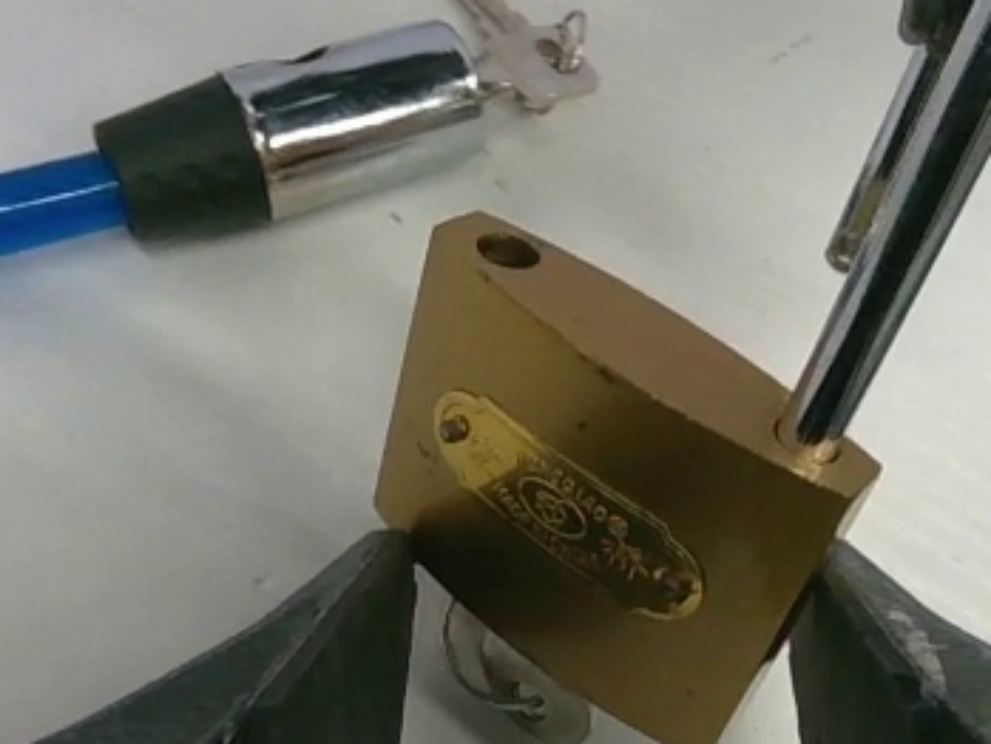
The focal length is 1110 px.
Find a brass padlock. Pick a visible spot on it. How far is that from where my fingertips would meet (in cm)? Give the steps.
Where the fingertips would meet: pixel (598, 550), depth ≈ 14.9 cm
Brass padlock: pixel (594, 481), depth ≈ 12.0 cm
Ahead = object depth - fingertip depth = 12.0 - 14.9 = -2.9 cm
Right of the fingertips ≈ 0.0 cm
Down from the fingertips ≈ -1.1 cm
Distance = √(ahead² + right² + down²) = √((-2.9)² + 0.0² + (-1.1)²) = 3.1 cm
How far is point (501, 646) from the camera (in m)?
0.154
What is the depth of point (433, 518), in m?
0.137
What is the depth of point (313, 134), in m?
0.177
